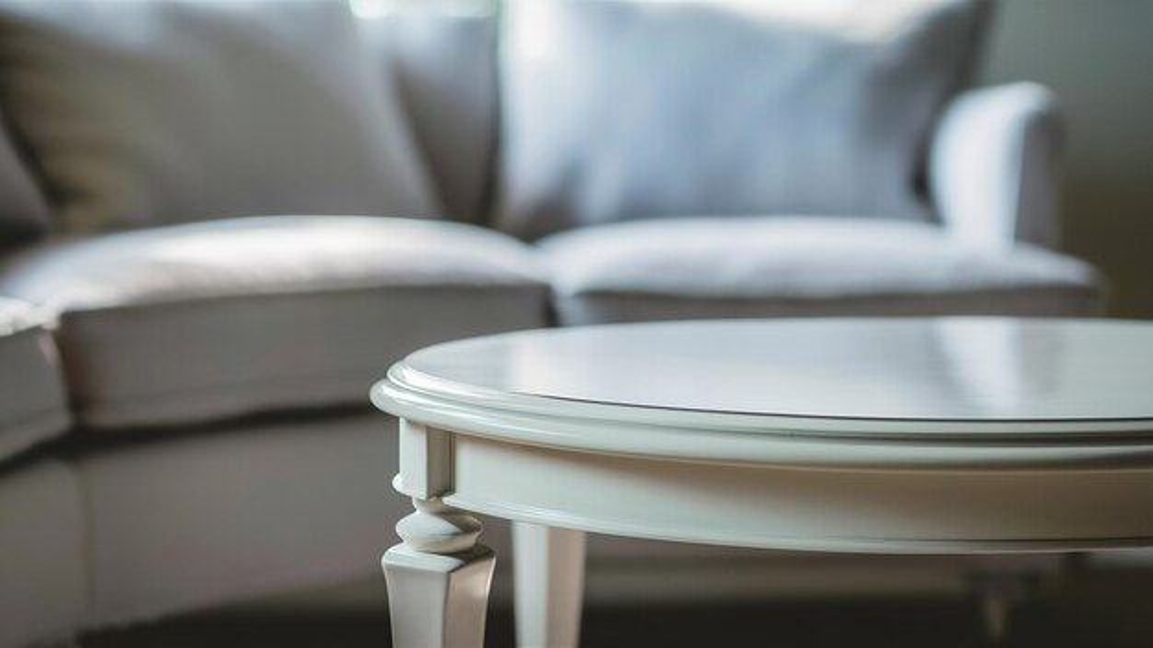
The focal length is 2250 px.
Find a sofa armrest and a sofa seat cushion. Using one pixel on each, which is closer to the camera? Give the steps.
Sofa armrest: at (999, 166), depth: about 314.4 cm
Sofa seat cushion: at (800, 273), depth: about 284.6 cm
Depths: 284.6 < 314.4
Closer: sofa seat cushion
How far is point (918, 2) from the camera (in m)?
3.569
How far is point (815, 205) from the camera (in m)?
3.444
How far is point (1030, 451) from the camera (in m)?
1.843
